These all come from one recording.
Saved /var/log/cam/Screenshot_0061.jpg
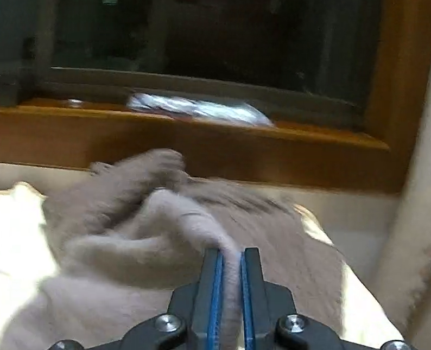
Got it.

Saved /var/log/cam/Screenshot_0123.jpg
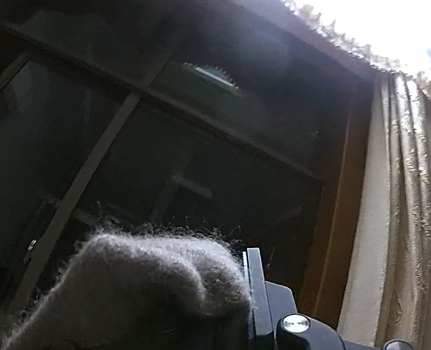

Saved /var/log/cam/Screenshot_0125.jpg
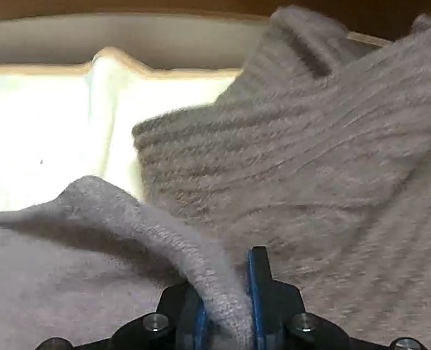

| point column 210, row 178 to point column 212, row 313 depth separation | 57 mm |
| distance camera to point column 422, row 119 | 123 mm |
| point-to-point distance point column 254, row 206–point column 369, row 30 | 206 mm |
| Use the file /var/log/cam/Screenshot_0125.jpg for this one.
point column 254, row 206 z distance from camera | 130 mm |
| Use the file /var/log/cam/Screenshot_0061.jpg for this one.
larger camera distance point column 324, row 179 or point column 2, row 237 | point column 324, row 179 |
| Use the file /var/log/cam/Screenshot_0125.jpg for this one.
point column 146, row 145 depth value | 160 mm |
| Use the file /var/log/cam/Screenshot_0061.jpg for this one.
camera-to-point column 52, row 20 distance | 551 mm |
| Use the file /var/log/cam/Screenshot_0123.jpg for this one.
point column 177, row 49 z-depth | 1188 mm |
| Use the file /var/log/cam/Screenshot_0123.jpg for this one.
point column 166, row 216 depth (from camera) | 938 mm |
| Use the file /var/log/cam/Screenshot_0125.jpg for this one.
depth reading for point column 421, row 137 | 122 mm |
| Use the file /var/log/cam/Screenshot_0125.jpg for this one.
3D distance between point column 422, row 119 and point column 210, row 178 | 97 mm |
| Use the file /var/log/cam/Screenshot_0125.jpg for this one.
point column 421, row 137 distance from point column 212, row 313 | 110 mm |
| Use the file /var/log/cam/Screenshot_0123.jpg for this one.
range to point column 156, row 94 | 1052 mm |
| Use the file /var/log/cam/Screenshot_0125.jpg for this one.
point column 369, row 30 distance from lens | 238 mm |
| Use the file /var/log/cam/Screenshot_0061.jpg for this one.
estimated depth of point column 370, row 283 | 652 mm |
